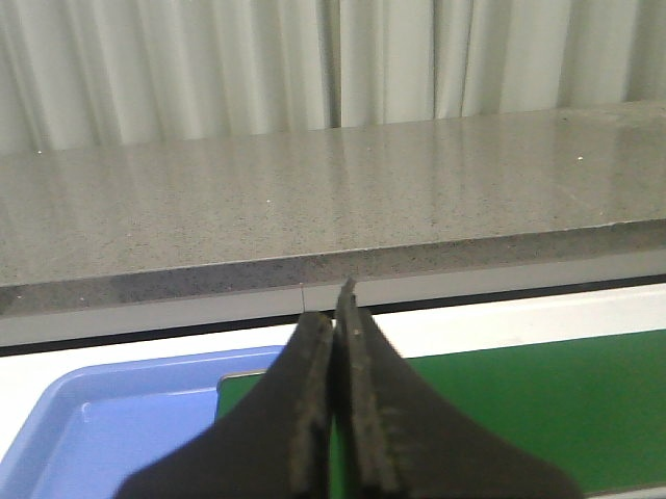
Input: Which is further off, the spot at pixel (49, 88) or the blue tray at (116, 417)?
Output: Looks like the spot at pixel (49, 88).
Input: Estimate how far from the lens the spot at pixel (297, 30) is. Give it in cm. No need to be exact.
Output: It's about 110 cm away.
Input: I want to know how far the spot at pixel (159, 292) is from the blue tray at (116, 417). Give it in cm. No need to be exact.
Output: Just about 15 cm.
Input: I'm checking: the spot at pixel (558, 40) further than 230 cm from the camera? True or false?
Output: False.
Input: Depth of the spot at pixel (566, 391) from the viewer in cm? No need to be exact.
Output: Close to 41 cm.
